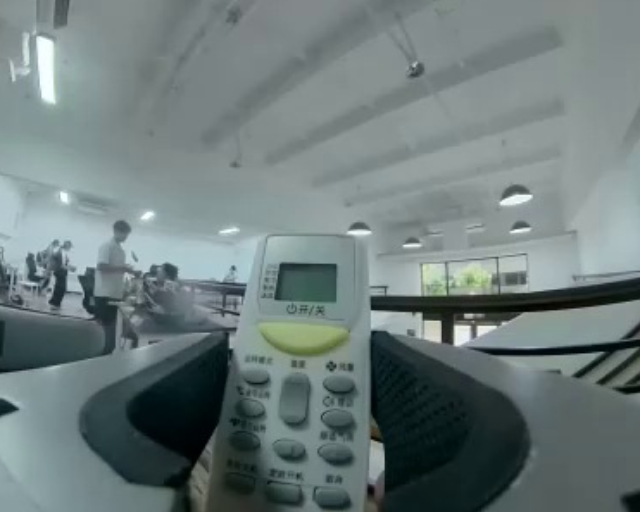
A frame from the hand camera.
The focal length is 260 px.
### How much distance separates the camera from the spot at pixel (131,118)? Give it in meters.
3.36 metres.

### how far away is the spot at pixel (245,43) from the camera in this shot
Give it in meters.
2.31 metres.

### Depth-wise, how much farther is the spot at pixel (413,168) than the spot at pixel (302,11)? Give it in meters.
3.54 metres.

